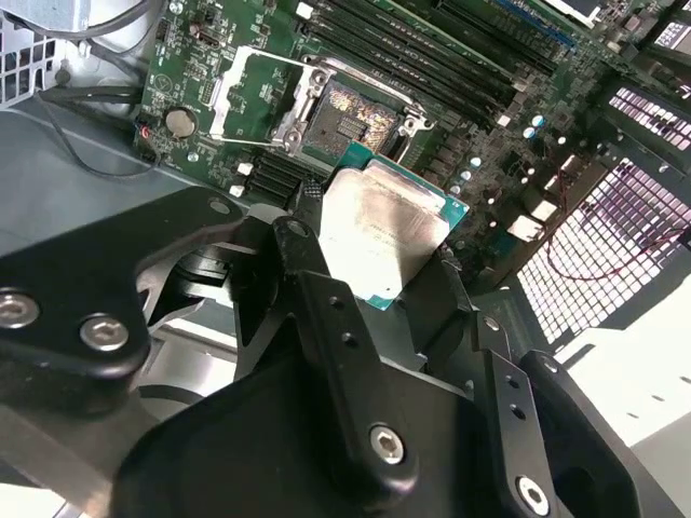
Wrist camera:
The camera depth at the spot at pixel 561,233 is 12.1 inches.
Relative to the camera, the cpu cover located at 252,94 sits at a depth of 11.8 inches.
The spot at pixel 571,357 has a depth from the camera of 10.0 inches.
The spot at pixel 57,214 lies at roughly 9.8 inches from the camera.
